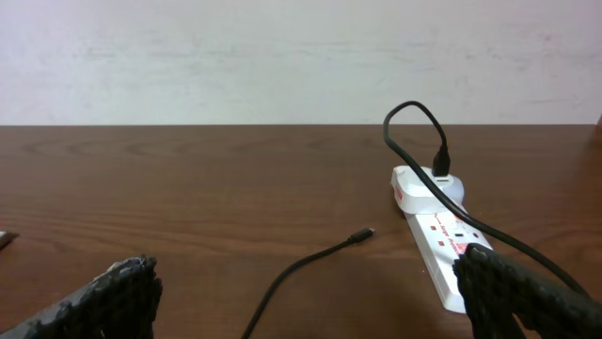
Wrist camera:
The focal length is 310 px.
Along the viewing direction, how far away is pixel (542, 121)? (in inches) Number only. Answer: 23.8
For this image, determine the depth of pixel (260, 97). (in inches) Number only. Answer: 23.5
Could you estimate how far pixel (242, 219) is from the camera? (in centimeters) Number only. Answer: 36.7
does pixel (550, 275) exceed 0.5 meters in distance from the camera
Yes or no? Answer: No
